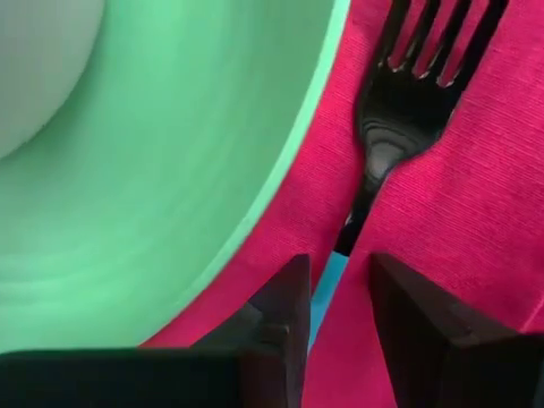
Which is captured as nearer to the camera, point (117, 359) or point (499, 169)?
point (117, 359)

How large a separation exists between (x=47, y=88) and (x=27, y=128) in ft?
0.05

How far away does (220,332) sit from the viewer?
63mm

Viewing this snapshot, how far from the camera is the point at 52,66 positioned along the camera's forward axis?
120mm

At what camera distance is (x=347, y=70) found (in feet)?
0.32

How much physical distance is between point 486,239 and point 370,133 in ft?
0.14

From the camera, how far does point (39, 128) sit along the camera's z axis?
4.94 inches

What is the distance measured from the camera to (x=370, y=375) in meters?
0.11

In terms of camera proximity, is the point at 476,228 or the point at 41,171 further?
the point at 41,171

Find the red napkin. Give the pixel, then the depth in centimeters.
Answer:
(525, 170), 9.0 centimeters

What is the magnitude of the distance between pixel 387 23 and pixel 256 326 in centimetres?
8.0

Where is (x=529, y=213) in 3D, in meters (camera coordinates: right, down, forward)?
(0.068, 0.003, 0.091)

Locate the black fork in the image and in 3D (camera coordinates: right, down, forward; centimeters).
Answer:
[400,102], at (3.4, -2.7, 9.4)

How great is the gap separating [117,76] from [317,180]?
6.9cm

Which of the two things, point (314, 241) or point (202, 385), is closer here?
point (202, 385)

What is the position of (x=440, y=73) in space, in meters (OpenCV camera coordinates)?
(0.044, -0.034, 0.091)

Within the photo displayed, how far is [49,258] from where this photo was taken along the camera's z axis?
0.13 m

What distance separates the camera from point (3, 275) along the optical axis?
0.438 ft

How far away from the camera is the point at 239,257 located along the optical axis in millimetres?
114
